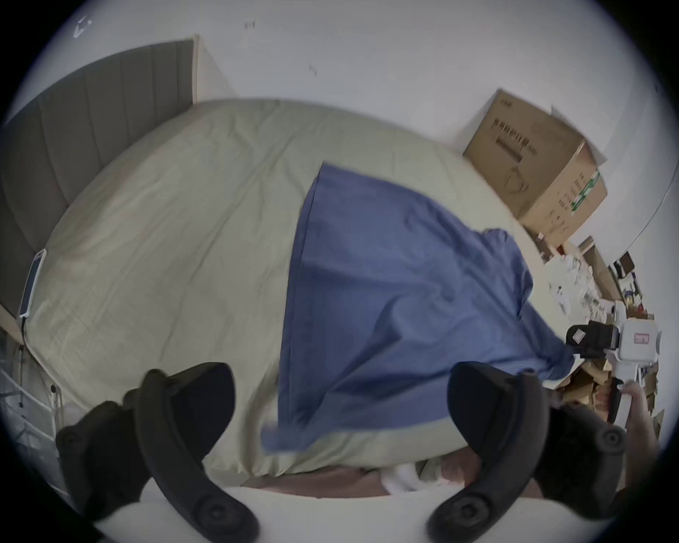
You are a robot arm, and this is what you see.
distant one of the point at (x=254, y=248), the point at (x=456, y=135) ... the point at (x=456, y=135)
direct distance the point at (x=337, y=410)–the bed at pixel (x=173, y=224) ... 32.8 centimeters
